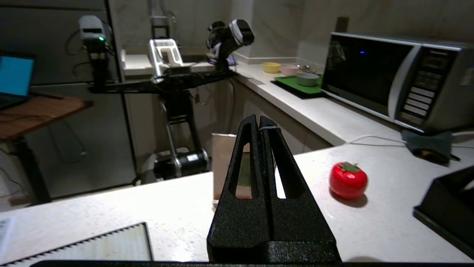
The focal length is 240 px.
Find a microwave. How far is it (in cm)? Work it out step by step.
Location: (402, 78)
Opposite edges: (396, 123), (403, 39)
Apparent size = sqrt((403 - 396)^2 + (123 - 39)^2) = 84 px
Physical size ≈ 27.6 cm
Depth = focal length * physical size / apparent size = 240 * 27.6 / 84 = 78.9 cm
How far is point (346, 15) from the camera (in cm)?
136.6
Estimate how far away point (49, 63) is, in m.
1.31
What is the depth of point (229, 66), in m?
1.53
